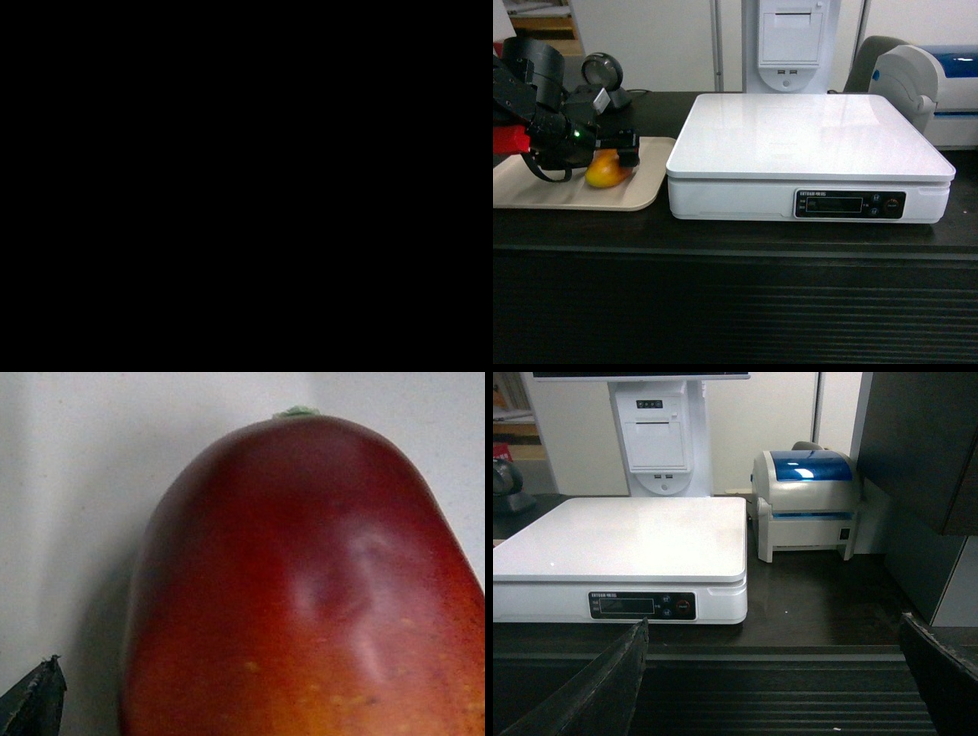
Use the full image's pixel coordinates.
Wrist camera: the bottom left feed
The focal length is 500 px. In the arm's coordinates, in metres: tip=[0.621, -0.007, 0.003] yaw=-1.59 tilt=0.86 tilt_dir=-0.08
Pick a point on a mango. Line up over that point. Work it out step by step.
Mango: pixel (317, 642)
Spot straight below the gripper: (261, 666)
Gap right in the image ≈ 0.002 m
Gap up in the image ≈ -0.002 m
Image right, in the arm's axes = (cos(yaw), sin(yaw)) = (cos(-1.59), sin(-1.59)) = (-0.019, -1.000)
Image up, in the arm's axes = (-sin(yaw), cos(yaw)) = (1.000, -0.019)
Move = gap right * image right + gap up * image up = 0.002 * (-0.019, -1.000) + (-0.002) * (1.000, -0.019) = (-0.002, -0.002) m
Target = tip + move = (0.621, -0.007) + (-0.002, -0.002) = (0.619, -0.009) m
Distance to move = sqrt((-0.002)^2 + (-0.002)^2) = 0.003 m
Lined up to begin with (within 0.02 m)? 0.003 < 0.02, so yes
